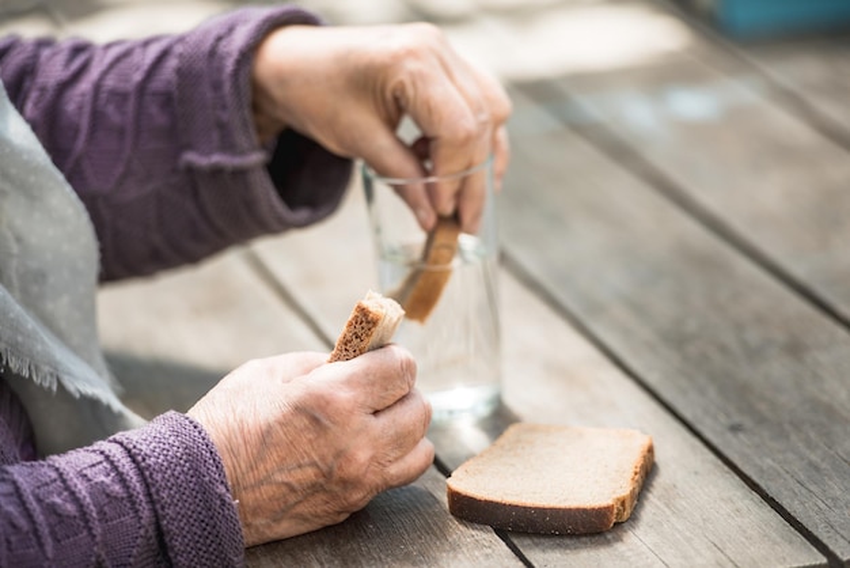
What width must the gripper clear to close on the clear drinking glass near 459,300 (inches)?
Approx. 2.4 in.
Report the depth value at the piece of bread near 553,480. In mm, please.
Approx. 1046 mm.
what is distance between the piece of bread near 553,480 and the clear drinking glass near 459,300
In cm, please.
Approx. 13.2 cm.
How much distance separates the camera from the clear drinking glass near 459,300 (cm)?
Approx. 113.4 cm.
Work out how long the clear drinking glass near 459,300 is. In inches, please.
Approx. 5.1 in.
